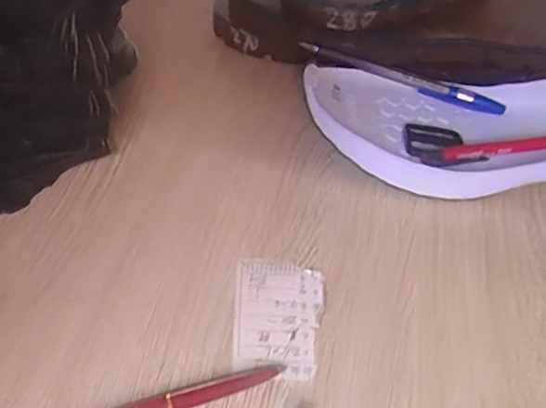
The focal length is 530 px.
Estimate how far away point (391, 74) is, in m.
0.366
